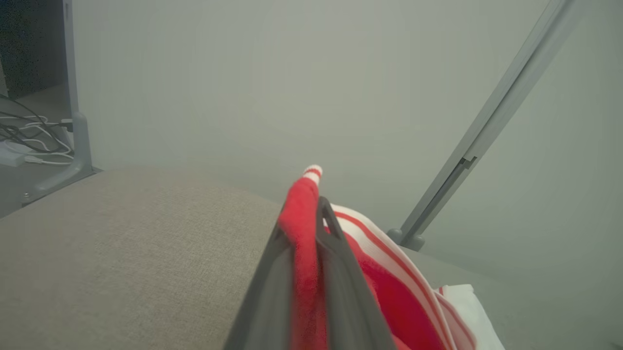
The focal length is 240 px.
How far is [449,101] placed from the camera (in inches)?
21.07

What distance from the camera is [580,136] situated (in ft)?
1.743

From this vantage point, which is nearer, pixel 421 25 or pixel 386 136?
pixel 421 25

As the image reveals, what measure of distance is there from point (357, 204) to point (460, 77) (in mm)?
386

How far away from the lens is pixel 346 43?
505mm

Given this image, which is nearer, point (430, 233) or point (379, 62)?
point (379, 62)

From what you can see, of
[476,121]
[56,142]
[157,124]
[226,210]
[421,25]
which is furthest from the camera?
[56,142]

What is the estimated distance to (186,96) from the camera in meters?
0.588

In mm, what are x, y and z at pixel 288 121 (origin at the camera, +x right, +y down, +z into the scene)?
(-53, -115, 590)

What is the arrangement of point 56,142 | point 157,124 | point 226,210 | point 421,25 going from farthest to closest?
1. point 56,142
2. point 157,124
3. point 421,25
4. point 226,210

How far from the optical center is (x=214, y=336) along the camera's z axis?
18.3 centimetres

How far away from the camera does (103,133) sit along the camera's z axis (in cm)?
66.2

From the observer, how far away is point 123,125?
642 millimetres

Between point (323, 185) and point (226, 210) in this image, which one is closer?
point (226, 210)

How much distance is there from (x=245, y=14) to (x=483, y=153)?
63.4 centimetres

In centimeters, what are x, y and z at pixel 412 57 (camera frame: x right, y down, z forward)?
(21.5, -23.6, 50.5)

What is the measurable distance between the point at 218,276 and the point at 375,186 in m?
0.492

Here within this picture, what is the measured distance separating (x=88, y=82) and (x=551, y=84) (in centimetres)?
110.2

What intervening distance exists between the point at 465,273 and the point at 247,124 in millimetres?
545

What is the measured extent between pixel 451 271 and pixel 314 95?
1.430ft

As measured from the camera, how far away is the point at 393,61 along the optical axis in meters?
0.512

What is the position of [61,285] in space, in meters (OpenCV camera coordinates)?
(-0.199, 0.093, 0.182)

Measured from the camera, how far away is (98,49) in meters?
0.558
